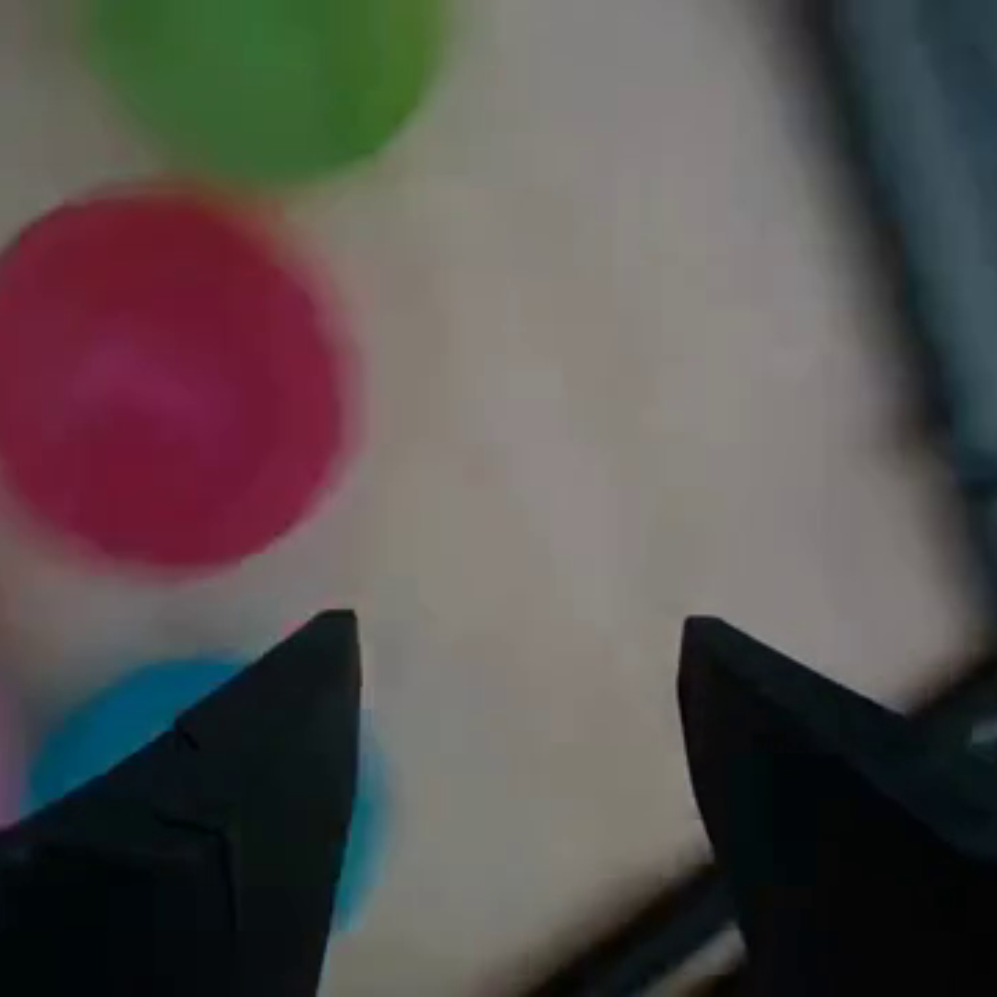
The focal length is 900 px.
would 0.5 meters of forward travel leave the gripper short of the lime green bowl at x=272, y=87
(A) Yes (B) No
(B)
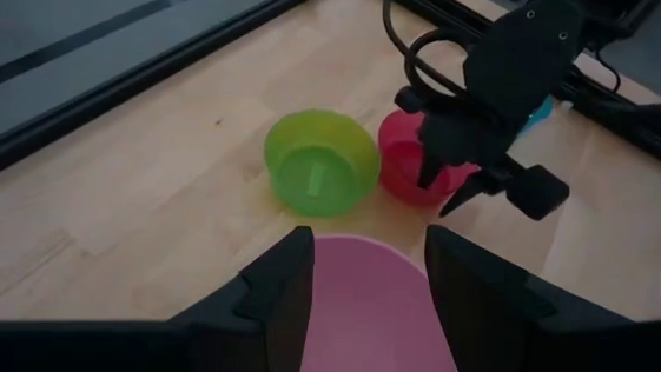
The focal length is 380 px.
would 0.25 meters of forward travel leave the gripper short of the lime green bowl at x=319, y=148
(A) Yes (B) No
(A)
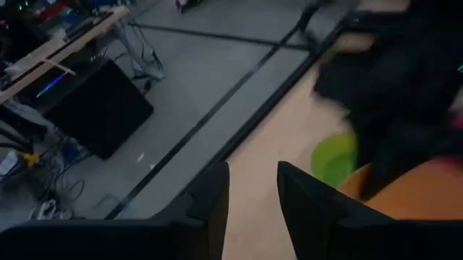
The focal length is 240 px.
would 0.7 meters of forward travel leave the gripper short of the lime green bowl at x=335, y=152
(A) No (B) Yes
(A)
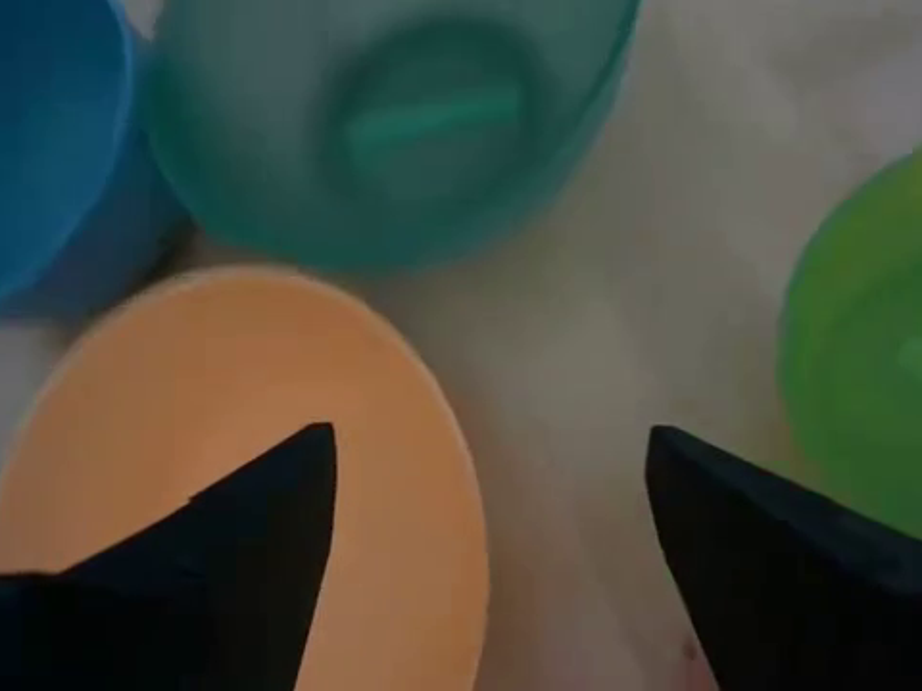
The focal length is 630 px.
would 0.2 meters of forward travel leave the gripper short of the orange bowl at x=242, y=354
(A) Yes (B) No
(B)
